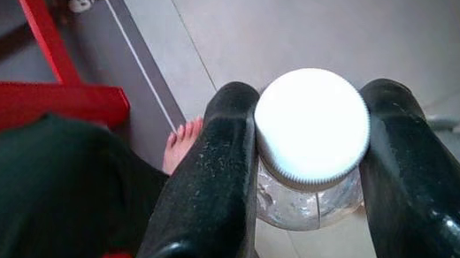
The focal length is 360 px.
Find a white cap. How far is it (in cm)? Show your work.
Pixel: (310, 114)
Endpoints: (312, 69), (312, 190)
Span in pixels = 190 - 69 = 121 px
True span ≈ 2.8 cm
Depth = focal length * true span / span in pixels = 360 * 2.8 / 121 = 8.3 cm
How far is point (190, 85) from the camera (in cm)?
69.0
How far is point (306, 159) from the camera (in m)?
0.08
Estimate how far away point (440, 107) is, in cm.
63.8
